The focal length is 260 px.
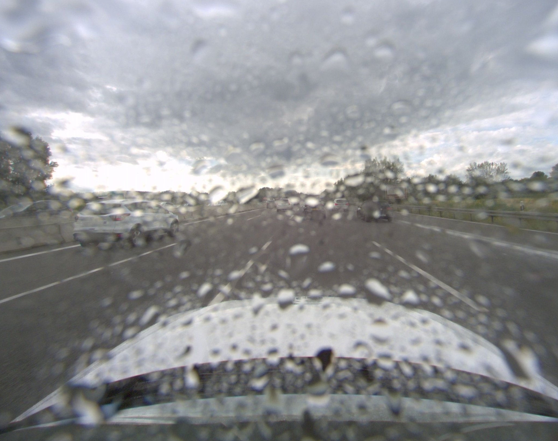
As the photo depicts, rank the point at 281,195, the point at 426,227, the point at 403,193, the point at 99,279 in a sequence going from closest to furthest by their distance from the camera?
the point at 99,279
the point at 426,227
the point at 281,195
the point at 403,193

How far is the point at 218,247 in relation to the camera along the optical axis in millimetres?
8738

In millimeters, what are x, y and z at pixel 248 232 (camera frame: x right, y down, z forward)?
(-1347, 512, 12479)

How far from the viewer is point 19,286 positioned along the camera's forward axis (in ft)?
17.6

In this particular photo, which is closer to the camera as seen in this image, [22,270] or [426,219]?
[22,270]

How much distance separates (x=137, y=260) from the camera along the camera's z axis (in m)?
7.75

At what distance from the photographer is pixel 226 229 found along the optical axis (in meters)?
14.2

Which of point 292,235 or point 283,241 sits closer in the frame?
point 283,241

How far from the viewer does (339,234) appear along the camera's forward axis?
1112 centimetres

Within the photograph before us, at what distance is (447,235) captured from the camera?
985 cm

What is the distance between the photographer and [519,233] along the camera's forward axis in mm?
9578

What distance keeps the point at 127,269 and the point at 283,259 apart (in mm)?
3492

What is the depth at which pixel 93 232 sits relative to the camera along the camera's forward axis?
800 centimetres

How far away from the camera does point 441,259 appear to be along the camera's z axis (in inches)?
244

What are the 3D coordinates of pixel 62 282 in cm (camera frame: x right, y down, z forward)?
(-423, 118, 564)

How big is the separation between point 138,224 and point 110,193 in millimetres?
35252

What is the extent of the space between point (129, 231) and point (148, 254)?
5.52 feet

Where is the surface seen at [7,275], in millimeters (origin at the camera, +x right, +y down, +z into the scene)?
(-5843, 1142, 6277)

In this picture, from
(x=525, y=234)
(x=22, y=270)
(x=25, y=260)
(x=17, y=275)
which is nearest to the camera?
(x=17, y=275)

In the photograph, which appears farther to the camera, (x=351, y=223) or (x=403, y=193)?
(x=403, y=193)

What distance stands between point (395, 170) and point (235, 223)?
40634 mm

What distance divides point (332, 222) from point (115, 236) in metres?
11.5

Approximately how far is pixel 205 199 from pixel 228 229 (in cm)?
6767
